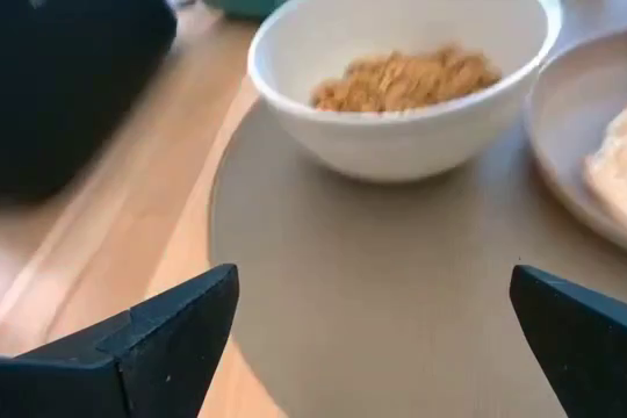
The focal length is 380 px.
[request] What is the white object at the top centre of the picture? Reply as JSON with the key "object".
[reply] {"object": "bowl"}
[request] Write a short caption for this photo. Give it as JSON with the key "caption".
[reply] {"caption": "A white bowl of brown crumbly food on a round grey-brown surface, with a plate to the right"}
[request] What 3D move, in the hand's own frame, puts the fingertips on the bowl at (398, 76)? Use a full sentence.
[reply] To touch the bowl at (398, 76), the robot must shift its gripper 2.7 centimeters to the right, 5.6 centimeters up and 14.7 centimeters forward.
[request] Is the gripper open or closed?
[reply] The gripper is open.
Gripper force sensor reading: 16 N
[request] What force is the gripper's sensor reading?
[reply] 16 N
